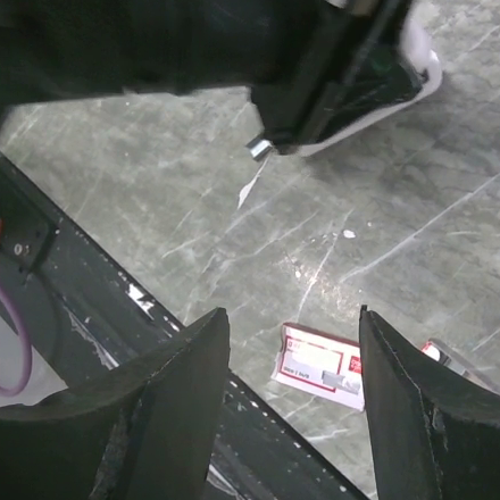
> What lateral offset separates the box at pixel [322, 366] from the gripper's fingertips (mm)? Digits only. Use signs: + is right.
13
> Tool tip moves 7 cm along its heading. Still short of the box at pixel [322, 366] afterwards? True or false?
False.
